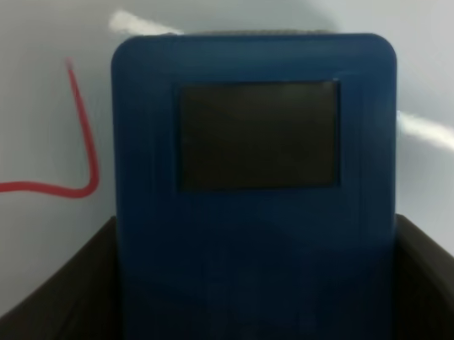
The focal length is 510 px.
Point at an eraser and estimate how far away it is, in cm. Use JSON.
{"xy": [254, 189], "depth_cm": 9.4}
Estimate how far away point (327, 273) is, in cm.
9.8
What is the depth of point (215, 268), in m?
0.095
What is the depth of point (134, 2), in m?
0.145
